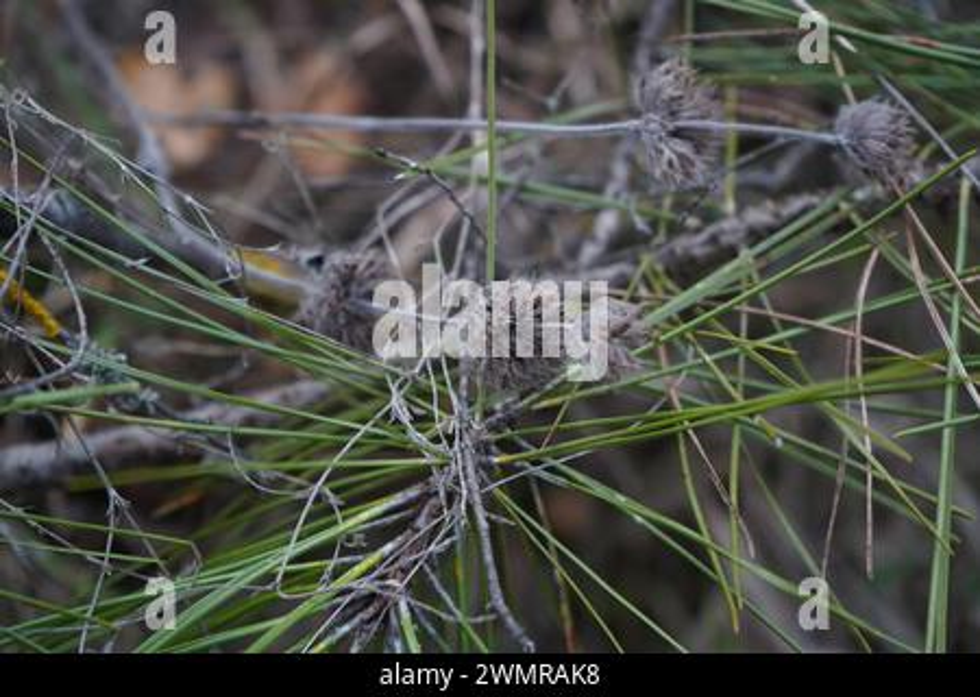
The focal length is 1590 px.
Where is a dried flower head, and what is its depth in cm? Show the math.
Pixel: (663, 127)
Edge pixels: (667, 62), (689, 186)
Span in pixels = √((689 - 667)² + (186 - 62)²) = 126 px
True span ≈ 2.1 cm
Depth = focal length × true span / span in pixels = 1590 × 2.1 / 126 = 26.5 cm
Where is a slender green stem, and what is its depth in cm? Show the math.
Pixel: (948, 458)
Edge pixels: (935, 650), (965, 179)
Span in pixels = √((965 - 935)² + (650 - 179)²) = 472 px
True span ≈ 6.9 cm
Depth = focal length × true span / span in pixels = 1590 × 6.9 / 472 = 23.2 cm
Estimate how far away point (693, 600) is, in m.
0.394
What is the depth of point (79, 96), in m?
0.369
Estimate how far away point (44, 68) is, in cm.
37.7
